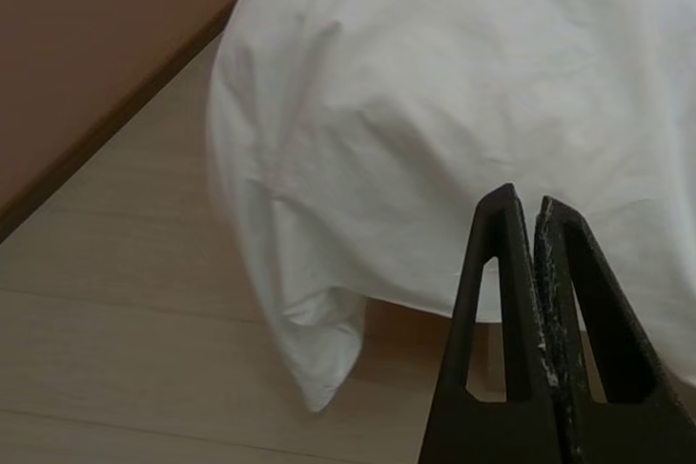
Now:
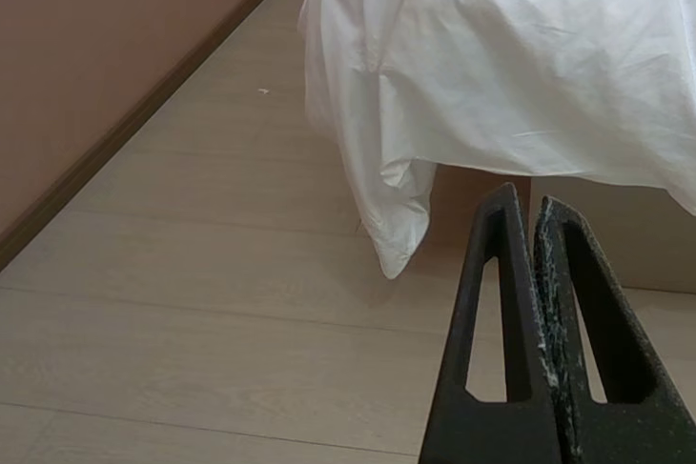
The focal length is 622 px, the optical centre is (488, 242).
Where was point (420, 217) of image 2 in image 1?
[351, 340]
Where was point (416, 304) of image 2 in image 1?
[354, 421]
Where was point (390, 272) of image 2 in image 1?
[314, 406]
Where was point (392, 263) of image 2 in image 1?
[315, 396]
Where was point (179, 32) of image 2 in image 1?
[117, 70]
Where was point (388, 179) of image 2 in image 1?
[296, 318]
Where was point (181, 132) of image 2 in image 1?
[110, 187]
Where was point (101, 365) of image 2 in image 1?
out of view
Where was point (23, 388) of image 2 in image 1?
out of view
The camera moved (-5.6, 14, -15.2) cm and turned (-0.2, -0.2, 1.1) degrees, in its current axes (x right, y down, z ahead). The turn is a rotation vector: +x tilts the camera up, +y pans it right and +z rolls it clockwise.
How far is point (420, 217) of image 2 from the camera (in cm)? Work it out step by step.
In image 1: (351, 340)
Lens distortion: small
With the camera's turn undone = (351, 340) rotated by (0.2, 0.2, -1.1) degrees = (355, 340)
Disparity in y = 340 - 217 = 123 px
Pixels from centre = 340 - 242 = 98 px
Depth = (focal length * move down - pixels from centre * move ahead) / disparity = (622 * 14 - 98 * (-15.2)) / 123 = (8708 - (-1489.6)) / 123 = 10197.6 / 123 = 82.9 cm
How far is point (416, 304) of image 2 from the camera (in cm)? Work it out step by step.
In image 1: (354, 421)
Lens distortion: small
With the camera's turn undone = (354, 421) rotated by (0.2, 0.2, -1.1) degrees = (360, 421)
Disparity in y = 421 - 304 = 117 px
Pixels from centre = 421 - 242 = 179 px
Depth = (focal length * move down - pixels from centre * move ahead) / disparity = (622 * 14 - 179 * (-15.2)) / 117 = (8708 - (-2720.8)) / 117 = 11428.8 / 117 = 97.7 cm
